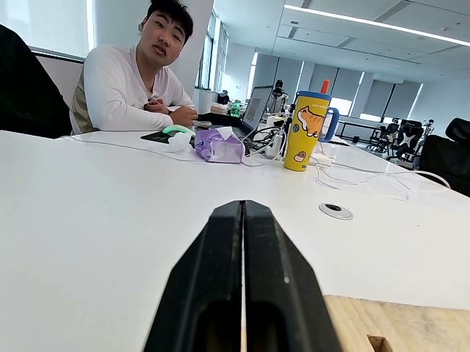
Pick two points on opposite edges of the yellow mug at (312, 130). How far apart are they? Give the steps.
Real size: about 20.5 cm
Edge pixels: (305, 170), (320, 93)
Size in the image = sqrt((320 - 305)^2 + (170 - 93)^2) = 78 px
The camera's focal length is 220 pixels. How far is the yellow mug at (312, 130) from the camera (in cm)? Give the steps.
Depth = focal length * real size / size in the image = 220 * 20.5 / 78 = 57.8 cm
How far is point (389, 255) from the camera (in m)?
0.294
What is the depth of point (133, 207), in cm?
30.0
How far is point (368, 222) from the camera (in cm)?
38.2
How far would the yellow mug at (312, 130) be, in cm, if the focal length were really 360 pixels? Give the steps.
Depth = focal length * real size / size in the image = 360 * 20.5 / 78 = 94.6 cm
